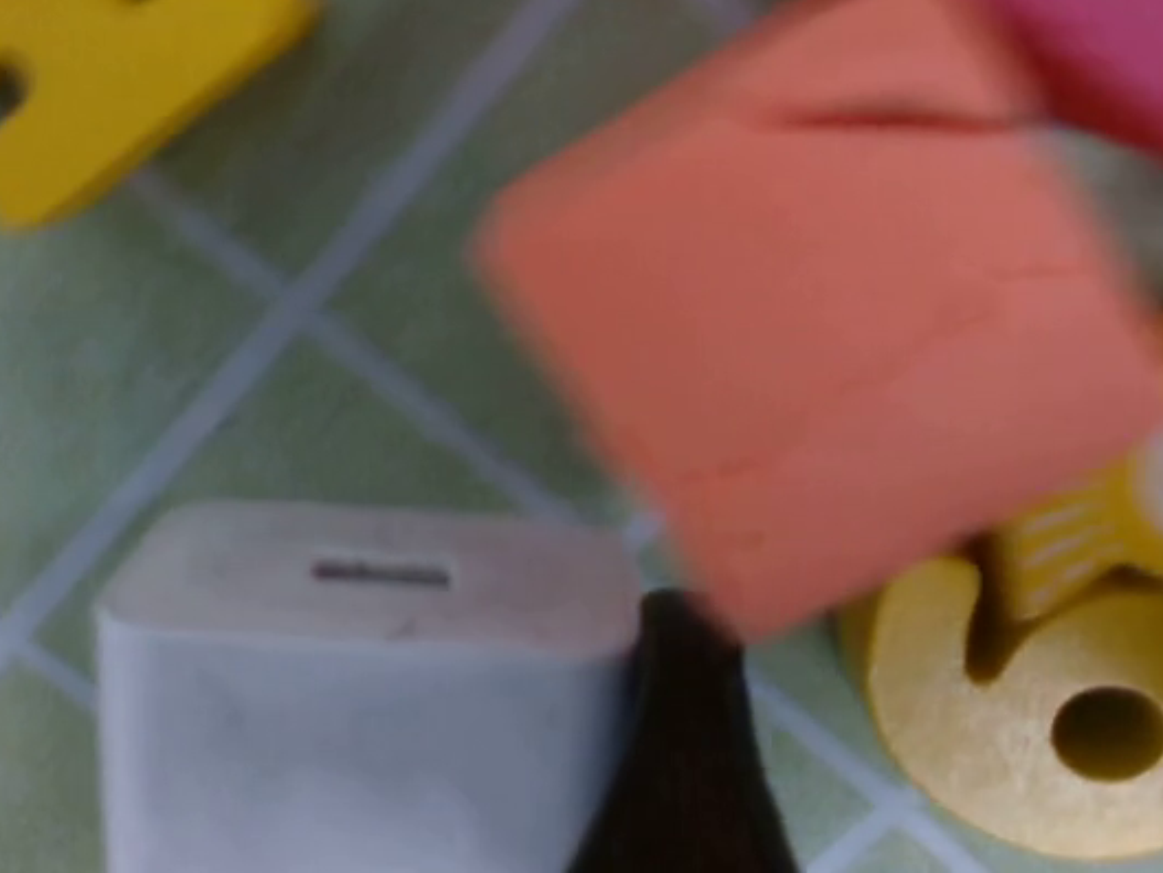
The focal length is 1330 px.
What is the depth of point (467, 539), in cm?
12.2
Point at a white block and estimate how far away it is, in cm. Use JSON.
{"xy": [361, 698], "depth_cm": 10.1}
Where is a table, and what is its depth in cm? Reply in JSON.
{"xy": [51, 366], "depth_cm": 13.4}
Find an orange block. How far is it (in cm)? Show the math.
Position in the image: (821, 280)
Edges: (606, 455), (1052, 165)
Span in pixels = √((1052 − 606)² + (455 − 165)²) = 532 px
Real span ≈ 3.5 cm
Distance = focal length × real span ÷ span in pixels = 1330 × 3.5 ÷ 532 = 8.8 cm
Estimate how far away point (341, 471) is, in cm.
13.2
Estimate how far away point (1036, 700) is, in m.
0.12
